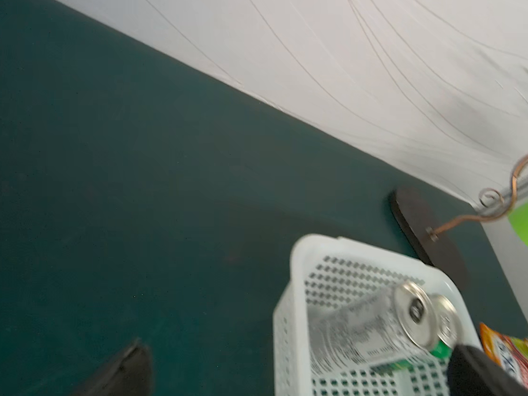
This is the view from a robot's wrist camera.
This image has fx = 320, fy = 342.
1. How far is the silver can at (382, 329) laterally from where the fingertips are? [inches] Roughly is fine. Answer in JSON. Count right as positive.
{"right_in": 3}
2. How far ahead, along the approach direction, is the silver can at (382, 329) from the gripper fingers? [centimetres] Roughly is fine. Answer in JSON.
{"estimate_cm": 13}
